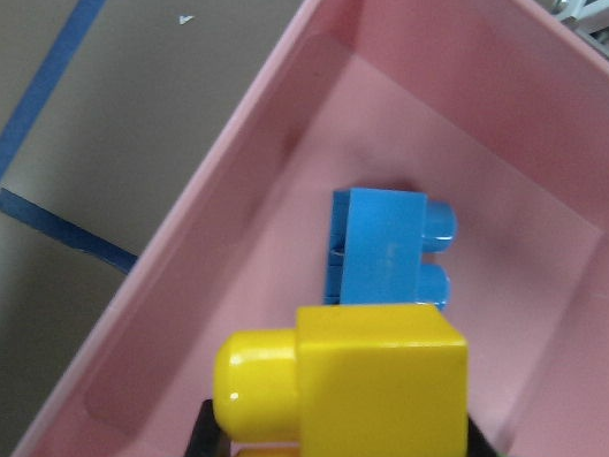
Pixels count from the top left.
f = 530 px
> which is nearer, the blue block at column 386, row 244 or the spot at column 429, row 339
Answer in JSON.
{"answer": "spot at column 429, row 339"}
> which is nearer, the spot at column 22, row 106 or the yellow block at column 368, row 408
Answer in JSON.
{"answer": "yellow block at column 368, row 408"}
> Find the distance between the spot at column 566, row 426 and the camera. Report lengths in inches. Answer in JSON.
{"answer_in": 12.4}
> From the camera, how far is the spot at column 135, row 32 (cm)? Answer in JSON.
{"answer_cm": 25.4}
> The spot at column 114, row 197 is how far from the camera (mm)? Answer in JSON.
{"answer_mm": 256}
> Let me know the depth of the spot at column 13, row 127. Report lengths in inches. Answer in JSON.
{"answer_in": 9.6}
